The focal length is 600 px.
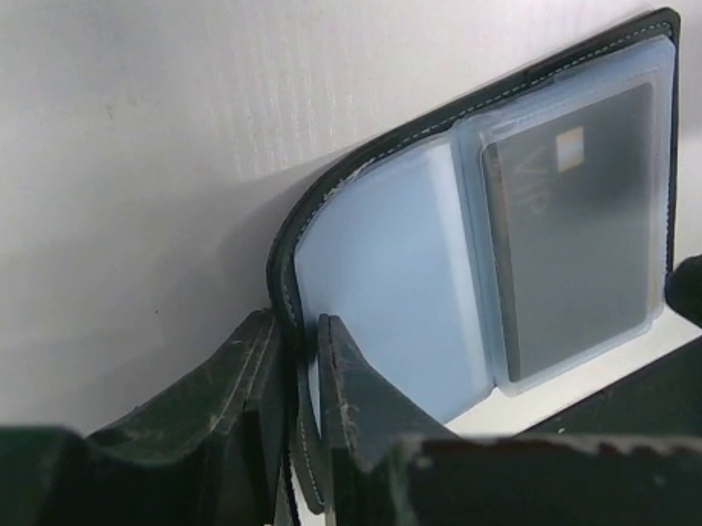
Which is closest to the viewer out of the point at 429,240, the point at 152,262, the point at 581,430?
the point at 152,262

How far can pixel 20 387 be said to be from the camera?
0.418 feet

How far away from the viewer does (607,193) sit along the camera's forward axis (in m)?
0.179

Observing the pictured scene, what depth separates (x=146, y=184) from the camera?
0.125 meters

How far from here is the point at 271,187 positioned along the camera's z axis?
140 millimetres

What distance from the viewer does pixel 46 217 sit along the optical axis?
0.384 feet

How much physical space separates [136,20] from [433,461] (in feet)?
0.353

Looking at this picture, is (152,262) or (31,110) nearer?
(31,110)

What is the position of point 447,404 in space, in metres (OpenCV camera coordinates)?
(0.031, 0.045, 0.194)

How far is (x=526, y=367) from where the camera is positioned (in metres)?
0.198

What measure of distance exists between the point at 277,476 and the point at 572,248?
11.0 centimetres

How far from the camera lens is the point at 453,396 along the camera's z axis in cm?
19.4

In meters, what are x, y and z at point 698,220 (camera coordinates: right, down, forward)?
(0.136, -0.017, 0.239)

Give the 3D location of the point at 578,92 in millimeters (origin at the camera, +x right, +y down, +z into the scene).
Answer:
(61, -45, 161)

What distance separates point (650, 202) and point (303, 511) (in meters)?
0.147

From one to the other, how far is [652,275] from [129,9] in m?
0.180

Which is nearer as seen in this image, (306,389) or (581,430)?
(306,389)

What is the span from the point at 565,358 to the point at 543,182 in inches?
2.69

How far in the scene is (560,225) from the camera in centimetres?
17.6

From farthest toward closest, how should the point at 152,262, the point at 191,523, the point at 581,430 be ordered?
the point at 581,430 > the point at 152,262 > the point at 191,523

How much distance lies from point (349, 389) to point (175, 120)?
0.223ft

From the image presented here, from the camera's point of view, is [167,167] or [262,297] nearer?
[167,167]

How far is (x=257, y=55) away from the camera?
126mm
